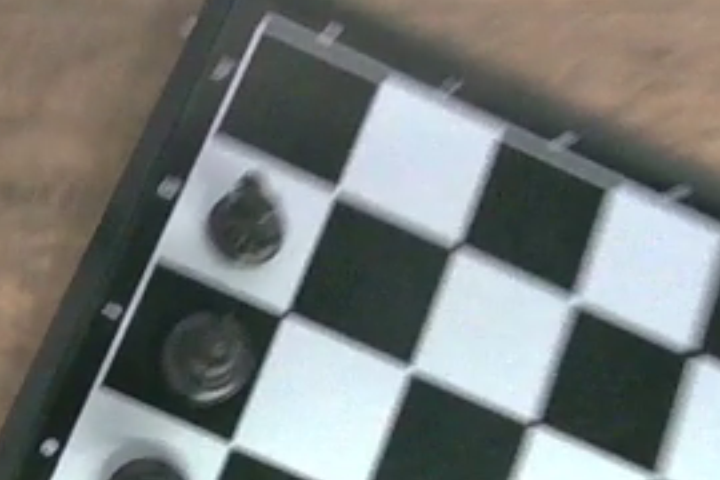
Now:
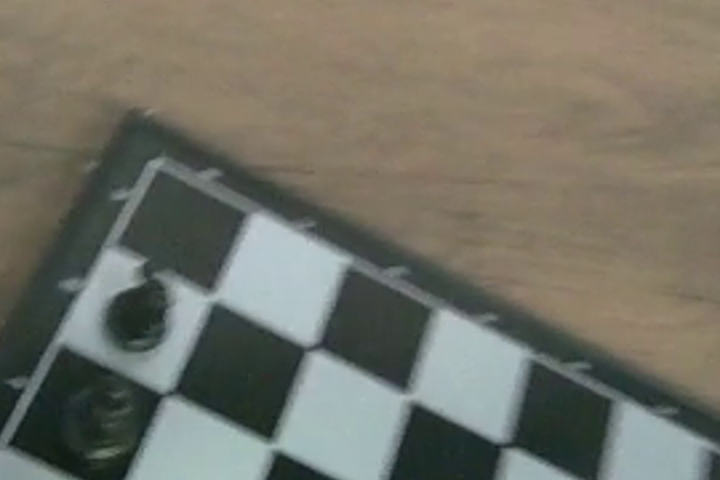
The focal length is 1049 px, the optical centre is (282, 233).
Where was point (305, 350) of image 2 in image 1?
[448, 251]
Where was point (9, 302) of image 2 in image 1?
[103, 202]
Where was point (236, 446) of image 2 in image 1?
[365, 372]
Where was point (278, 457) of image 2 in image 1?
[415, 382]
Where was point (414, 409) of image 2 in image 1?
[580, 315]
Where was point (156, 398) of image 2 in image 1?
[271, 320]
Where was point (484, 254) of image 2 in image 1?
[674, 101]
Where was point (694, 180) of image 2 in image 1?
out of view
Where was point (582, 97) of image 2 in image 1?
out of view
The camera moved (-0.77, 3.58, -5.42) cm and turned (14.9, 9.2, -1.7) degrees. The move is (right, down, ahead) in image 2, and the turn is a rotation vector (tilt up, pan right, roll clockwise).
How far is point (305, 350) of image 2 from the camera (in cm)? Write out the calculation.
Match in image 1: (448, 251)
Lens distortion: small
Corrected for the turn = (448, 251) rotated by (-14.9, -9.2, 1.7) degrees = (276, 533)
Shift in y = 533 - 350 = 183 px
Pixels from centre = 533 - 233 = 300 px
Depth = (focal length * move down - pixels from centre * move ahead) / shift = (1049 * 3.58 - 300 * (-5.42)) / 183 = (3755.42 - (-1626)) / 183 = 5381.42 / 183 = 29.4 cm
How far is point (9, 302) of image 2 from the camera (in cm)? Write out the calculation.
Match in image 1: (103, 202)
Lens distortion: small
Corrected for the turn = (103, 202) rotated by (-14.9, -9.2, 1.7) degrees = (-88, 476)
Shift in y = 476 - 302 = 174 px
Pixels from centre = 476 - 233 = 243 px
Depth = (focal length * move down - pixels from centre * move ahead) / shift = (1049 * 3.58 - 243 * (-5.42)) / 174 = (3755.42 - (-1317.06)) / 174 = 5072.48 / 174 = 29.2 cm
